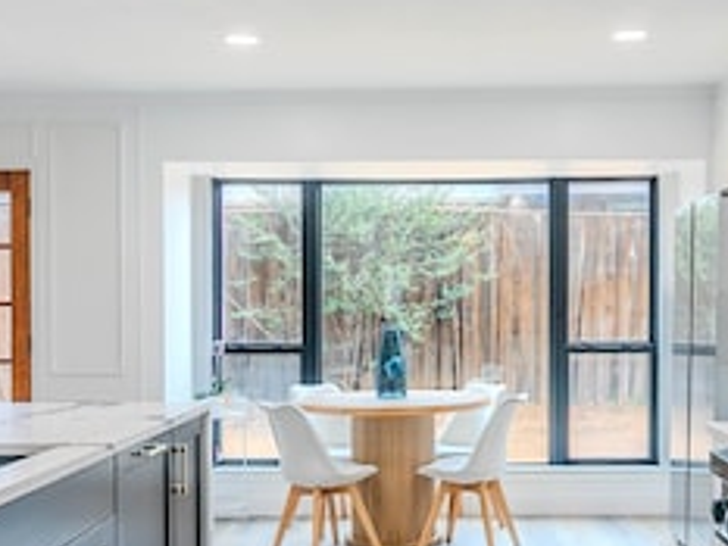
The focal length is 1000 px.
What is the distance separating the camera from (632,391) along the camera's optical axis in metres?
5.89

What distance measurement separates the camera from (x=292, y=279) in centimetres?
618

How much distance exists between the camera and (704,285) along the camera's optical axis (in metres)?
4.66

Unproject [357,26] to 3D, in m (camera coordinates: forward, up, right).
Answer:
(4.15, 1.00, -0.01)

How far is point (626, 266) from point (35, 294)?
3409 mm

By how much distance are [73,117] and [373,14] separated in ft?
7.52

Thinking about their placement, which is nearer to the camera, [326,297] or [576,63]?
[576,63]

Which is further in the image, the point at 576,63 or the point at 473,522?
the point at 473,522

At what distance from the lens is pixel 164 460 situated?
3.16 meters

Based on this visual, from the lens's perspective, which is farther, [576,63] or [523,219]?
[523,219]

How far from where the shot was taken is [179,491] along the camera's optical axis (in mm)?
3300

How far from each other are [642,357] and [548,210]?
105 centimetres

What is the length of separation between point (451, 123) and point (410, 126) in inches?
8.5

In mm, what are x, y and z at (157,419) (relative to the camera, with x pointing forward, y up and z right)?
(3203, -472, -648)

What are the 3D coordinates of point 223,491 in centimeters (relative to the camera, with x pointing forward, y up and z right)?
(580, -128, -80)

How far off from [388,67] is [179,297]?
6.09 feet

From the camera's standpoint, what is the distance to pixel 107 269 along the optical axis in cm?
555

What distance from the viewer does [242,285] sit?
6.22 meters

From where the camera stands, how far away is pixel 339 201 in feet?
20.2

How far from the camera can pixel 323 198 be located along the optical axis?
6156 millimetres

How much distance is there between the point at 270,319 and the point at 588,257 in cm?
199
